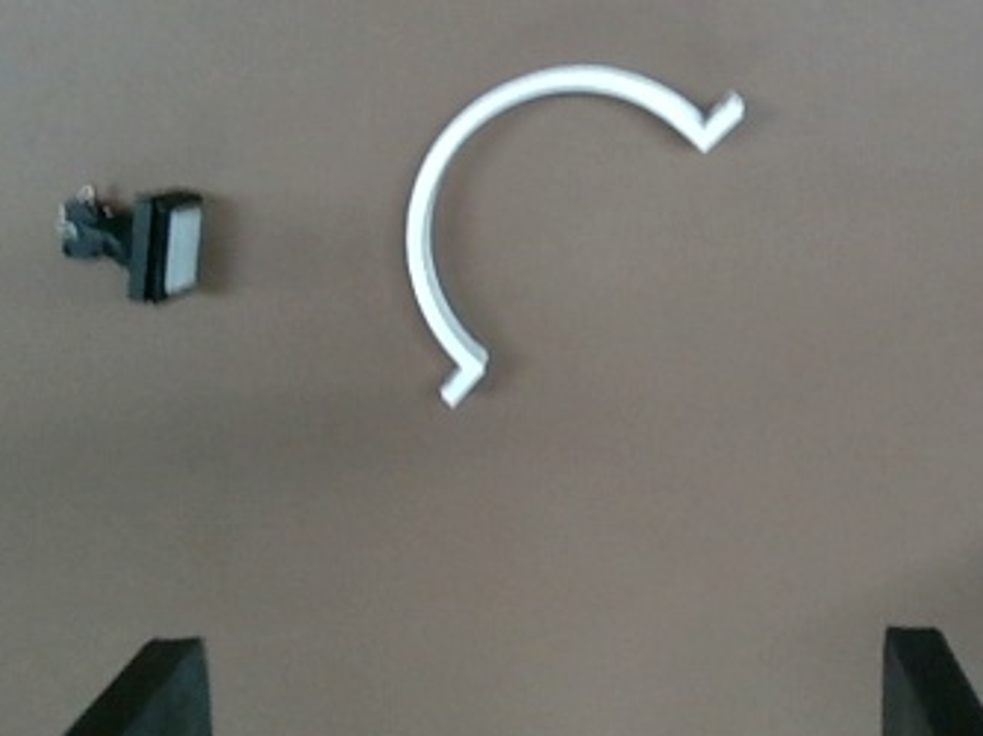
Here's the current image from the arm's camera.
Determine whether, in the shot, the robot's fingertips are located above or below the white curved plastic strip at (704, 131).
below
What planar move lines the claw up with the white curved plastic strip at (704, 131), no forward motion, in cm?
right 4.6, up 7.3
